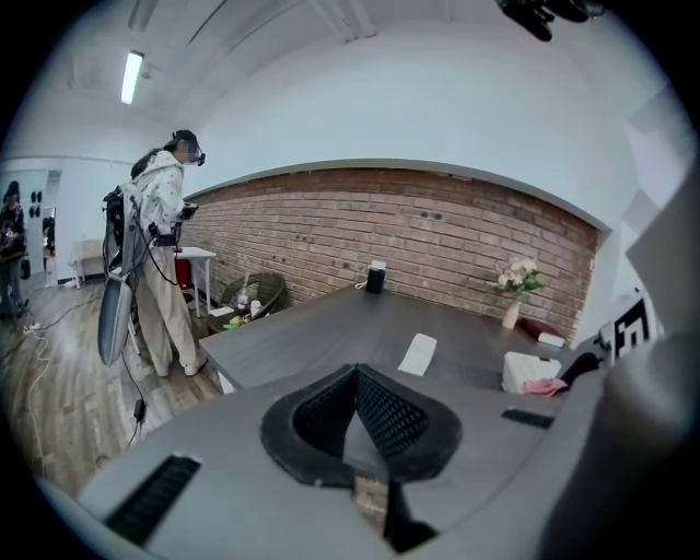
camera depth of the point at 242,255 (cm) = 135.9
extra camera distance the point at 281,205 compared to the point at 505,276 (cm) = 58.7
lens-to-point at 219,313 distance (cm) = 93.3
